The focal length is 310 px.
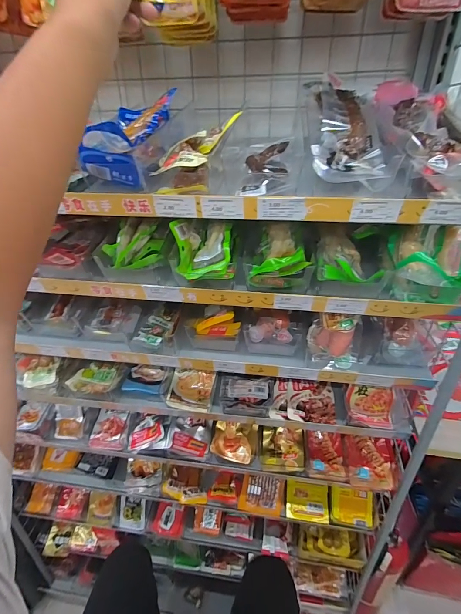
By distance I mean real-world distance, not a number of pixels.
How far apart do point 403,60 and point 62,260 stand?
658mm

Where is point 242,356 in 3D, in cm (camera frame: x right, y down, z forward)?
(2.0, 8.4, 53.0)

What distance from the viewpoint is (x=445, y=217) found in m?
0.35

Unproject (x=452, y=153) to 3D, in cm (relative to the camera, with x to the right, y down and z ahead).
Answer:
(24.7, -17.0, 34.8)

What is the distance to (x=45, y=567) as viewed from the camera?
3.397ft

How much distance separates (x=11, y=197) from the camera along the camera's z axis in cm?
23.3

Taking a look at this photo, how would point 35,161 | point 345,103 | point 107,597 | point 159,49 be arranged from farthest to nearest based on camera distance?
1. point 107,597
2. point 159,49
3. point 345,103
4. point 35,161

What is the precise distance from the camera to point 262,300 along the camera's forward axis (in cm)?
44.0

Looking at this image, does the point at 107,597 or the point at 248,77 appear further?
the point at 107,597

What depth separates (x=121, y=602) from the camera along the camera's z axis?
72.4cm

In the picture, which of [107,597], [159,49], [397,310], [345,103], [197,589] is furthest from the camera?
[197,589]

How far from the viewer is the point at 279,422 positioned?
22.11 inches

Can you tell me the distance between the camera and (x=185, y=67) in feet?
1.95

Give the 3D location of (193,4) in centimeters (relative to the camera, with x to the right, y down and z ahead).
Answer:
(-4.8, -39.1, 40.3)

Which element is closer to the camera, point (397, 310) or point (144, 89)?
point (397, 310)

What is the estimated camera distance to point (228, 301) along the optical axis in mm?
447

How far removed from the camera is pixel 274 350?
0.51m

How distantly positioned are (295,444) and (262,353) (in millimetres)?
246

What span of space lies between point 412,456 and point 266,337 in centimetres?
32.2

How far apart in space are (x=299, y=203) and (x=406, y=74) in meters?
0.42

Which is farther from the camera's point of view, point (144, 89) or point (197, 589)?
point (197, 589)

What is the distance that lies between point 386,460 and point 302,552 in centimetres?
35.8

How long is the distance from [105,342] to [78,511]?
0.63 m
